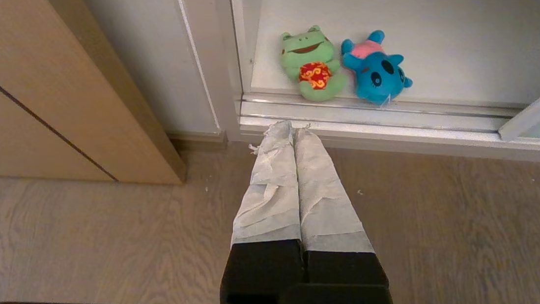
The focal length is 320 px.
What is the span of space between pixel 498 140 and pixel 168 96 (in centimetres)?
73.9

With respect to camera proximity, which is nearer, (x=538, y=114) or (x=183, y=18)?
(x=183, y=18)

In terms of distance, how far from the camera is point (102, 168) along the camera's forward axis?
0.65 m

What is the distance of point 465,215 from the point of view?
733 millimetres

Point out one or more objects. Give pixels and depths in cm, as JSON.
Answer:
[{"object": "metal door track", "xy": [367, 114], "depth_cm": 75.9}, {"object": "wood-grain floor", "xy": [93, 242], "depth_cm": 69.9}]

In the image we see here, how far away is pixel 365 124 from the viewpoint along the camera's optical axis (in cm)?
75.4

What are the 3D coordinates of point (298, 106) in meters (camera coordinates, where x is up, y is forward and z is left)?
(0.110, 0.766, -0.069)

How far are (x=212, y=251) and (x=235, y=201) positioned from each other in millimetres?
120

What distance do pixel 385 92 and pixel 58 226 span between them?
0.79 meters

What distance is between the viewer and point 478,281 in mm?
674

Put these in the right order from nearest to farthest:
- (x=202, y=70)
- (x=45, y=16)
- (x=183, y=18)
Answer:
(x=45, y=16)
(x=183, y=18)
(x=202, y=70)

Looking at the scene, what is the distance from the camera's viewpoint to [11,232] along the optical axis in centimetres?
70.2

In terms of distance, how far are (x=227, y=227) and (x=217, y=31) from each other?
433mm

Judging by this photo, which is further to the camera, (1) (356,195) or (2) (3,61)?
(1) (356,195)

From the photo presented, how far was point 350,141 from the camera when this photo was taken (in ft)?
2.55

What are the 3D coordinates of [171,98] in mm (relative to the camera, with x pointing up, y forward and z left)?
(103, 602, 189)

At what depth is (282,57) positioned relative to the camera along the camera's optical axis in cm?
75.1

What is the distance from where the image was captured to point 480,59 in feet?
2.68
